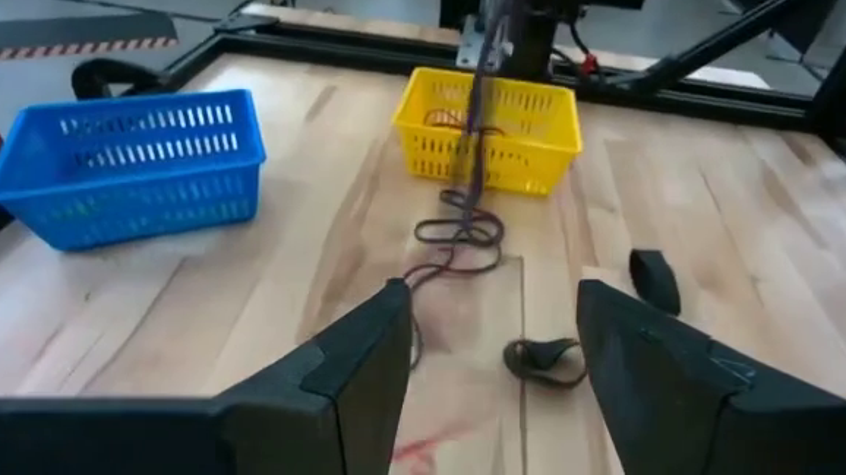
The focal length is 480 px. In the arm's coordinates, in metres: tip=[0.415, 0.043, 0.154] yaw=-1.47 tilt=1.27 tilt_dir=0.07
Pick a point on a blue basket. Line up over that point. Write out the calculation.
Blue basket: at (106, 183)
Going straight down, the gripper lands: below the picture
Gap right in the picture ≈ -0.211 m
Gap up in the picture ≈ 0.159 m
Picture right, in the arm's axes = (cos(yaw), sin(yaw)) = (cos(-1.47), sin(-1.47)) = (0.101, -0.995)
Picture up, in the arm's axes = (-sin(yaw), cos(yaw)) = (0.995, 0.101)
Move = gap right · picture right + gap up · picture up = -0.211 · (0.101, -0.995) + 0.159 · (0.995, 0.101) = (0.137, 0.226) m
New position = tip + move = (0.415, 0.043) + (0.137, 0.226) = (0.552, 0.269) m
Length of the move = √(0.137² + 0.226²) = 0.264 m
Lined up to begin with (within 0.02 m)? 0.264 ≥ 0.02, so no
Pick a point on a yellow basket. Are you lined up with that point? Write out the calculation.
Yellow basket: at (534, 145)
Going straight down, the gripper lands: below the picture
Gap right in the picture ≈ 0.062 m
Gap up in the picture ≈ 0.253 m
Picture right, in the arm's axes = (cos(yaw), sin(yaw)) = (cos(-1.47), sin(-1.47)) = (0.101, -0.995)
Picture up, in the arm's axes = (-sin(yaw), cos(yaw)) = (0.995, 0.101)
Move = gap right · picture right + gap up · picture up = 0.062 · (0.101, -0.995) + 0.253 · (0.995, 0.101) = (0.258, -0.036) m
New position = tip + move = (0.415, 0.043) + (0.258, -0.036) = (0.673, 0.007) m
Length of the move = √(0.258² + (-0.036)²) = 0.260 m
Lined up (within 0.02 m)? 0.260 ≥ 0.02, so no
